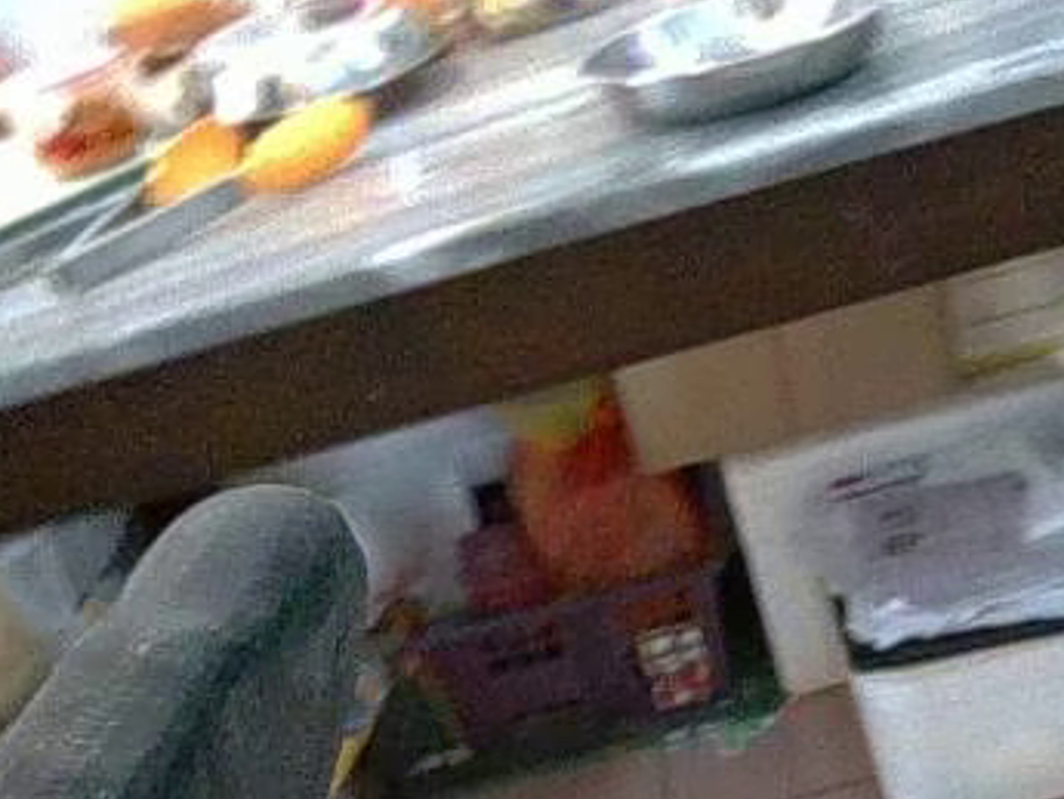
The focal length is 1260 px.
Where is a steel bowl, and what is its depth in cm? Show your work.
Location: (692, 78)
Edges: (601, 88), (881, 13)
Size in pixels = sqrt((881 - 601)^2 + (88 - 13)^2) = 290 px
Actual size ≈ 12.9 cm
Distance from the camera = focal length * actual size / size in pixels = 1260 * 12.9 / 290 = 56.0 cm
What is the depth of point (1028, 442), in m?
1.09
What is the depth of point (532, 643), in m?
1.23
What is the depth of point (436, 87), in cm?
79.7
